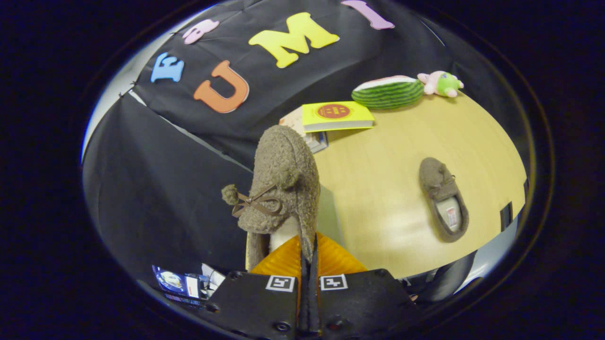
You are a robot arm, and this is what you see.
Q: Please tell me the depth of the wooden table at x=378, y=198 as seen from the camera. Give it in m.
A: Roughly 0.383 metres
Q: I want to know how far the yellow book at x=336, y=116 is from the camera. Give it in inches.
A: Roughly 20.2 inches
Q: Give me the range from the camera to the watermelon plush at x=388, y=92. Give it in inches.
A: Roughly 16.1 inches
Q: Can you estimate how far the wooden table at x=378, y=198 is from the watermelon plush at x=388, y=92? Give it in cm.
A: Roughly 41.2 centimetres
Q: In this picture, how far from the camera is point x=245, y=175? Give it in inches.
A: Roughly 42.8 inches
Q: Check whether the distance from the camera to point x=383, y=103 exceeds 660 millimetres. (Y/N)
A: N
